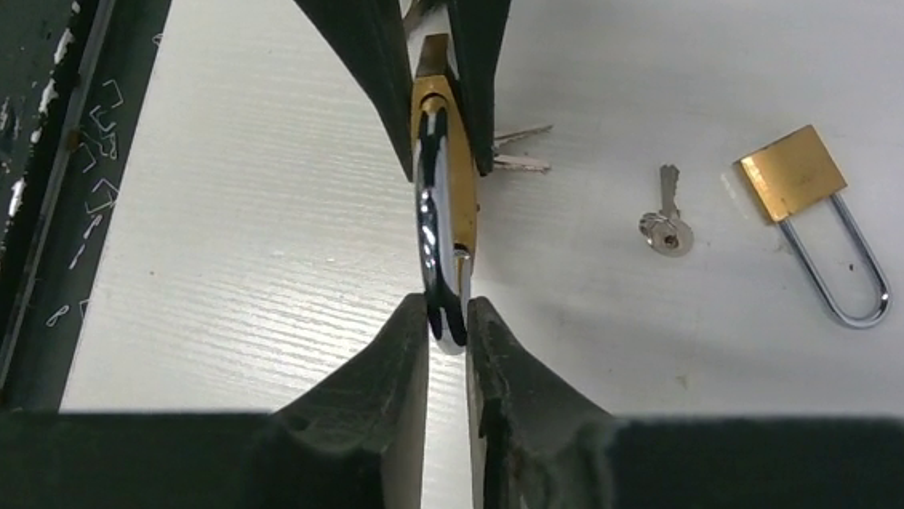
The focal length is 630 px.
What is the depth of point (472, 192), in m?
0.188
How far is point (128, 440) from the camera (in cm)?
3.3
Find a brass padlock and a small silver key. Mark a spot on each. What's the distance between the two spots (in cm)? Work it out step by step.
Brass padlock: pixel (794, 175), depth: about 21.9 cm
Small silver key: pixel (671, 236), depth: about 23.0 cm
Difference in the image plane: about 4.5 cm
Depth difference = 23.0 - 21.9 = 1.1 cm
Distance = sqrt(difference in the image plane^2 + depth difference^2) = sqrt(4.5^2 + 1.1^2) = 4.6 cm
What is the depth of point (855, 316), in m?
0.221
